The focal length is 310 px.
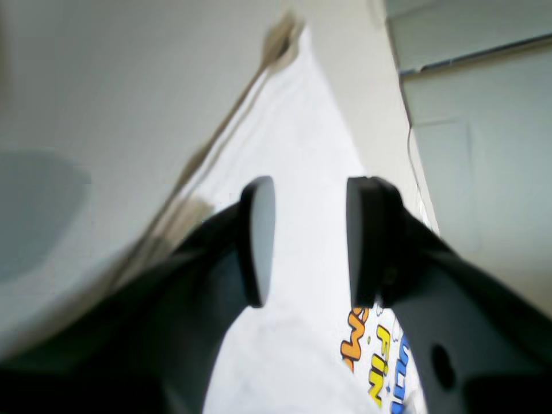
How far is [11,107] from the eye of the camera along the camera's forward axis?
0.123m

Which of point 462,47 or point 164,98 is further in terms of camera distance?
point 462,47

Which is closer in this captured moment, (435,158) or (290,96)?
(290,96)

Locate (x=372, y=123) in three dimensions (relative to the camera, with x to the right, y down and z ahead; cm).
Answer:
(12.8, -11.0, 40.2)

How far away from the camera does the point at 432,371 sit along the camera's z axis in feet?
0.240

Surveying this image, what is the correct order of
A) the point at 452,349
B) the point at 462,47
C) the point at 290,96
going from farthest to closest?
the point at 462,47
the point at 290,96
the point at 452,349

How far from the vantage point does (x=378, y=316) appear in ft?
1.334

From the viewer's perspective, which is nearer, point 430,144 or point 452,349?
point 452,349

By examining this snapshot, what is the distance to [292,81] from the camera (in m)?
0.256

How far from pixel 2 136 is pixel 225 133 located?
4.05 inches

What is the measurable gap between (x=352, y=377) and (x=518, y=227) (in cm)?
58.7

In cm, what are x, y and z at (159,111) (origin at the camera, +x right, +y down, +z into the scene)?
(-5.8, -4.8, 16.7)

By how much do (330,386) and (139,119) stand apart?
290 mm

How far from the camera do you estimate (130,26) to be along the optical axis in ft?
0.510

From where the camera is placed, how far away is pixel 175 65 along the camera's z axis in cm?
17.3

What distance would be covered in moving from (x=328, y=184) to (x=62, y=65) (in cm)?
21.9

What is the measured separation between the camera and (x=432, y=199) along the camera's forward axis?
684 mm

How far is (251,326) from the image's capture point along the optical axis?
0.733 ft

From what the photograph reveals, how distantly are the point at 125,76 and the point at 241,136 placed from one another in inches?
2.92

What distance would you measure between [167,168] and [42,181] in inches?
2.05

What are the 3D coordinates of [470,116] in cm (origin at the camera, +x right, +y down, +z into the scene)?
(33.9, -15.9, 50.6)

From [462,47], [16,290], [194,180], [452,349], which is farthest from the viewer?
[462,47]

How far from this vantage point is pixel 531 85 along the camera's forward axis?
43.4 centimetres
